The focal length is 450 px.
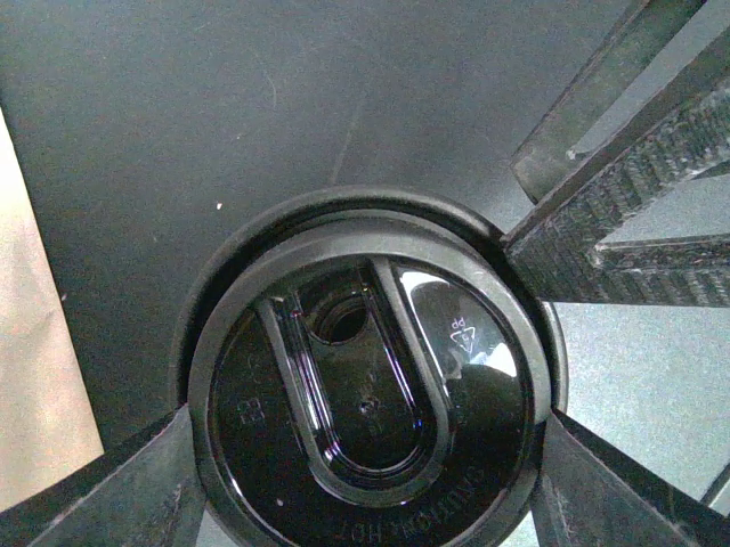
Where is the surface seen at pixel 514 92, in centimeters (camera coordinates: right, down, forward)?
(6.8, -8.4, 20.1)

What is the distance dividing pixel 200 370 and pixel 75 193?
16.0 cm

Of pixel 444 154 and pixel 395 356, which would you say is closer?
pixel 395 356

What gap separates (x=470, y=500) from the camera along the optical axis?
0.086 m

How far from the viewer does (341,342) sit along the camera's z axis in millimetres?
89

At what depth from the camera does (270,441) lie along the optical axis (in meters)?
0.086

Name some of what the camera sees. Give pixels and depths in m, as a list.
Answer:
- black lid (371, 400): 0.089 m

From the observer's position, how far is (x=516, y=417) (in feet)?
0.284

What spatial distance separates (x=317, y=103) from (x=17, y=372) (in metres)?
0.157

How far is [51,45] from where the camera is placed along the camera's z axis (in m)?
0.203

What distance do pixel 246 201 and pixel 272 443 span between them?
134mm

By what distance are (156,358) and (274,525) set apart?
13.0 cm

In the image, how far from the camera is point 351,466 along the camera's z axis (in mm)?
88

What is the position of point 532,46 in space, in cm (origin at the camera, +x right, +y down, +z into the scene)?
(7.6, -10.6, 20.3)

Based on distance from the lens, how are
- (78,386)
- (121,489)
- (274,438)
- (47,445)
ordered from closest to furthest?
(121,489) < (274,438) < (47,445) < (78,386)

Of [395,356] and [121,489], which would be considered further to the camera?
[395,356]

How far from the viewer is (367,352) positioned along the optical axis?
0.088 metres

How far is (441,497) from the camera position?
0.282 feet
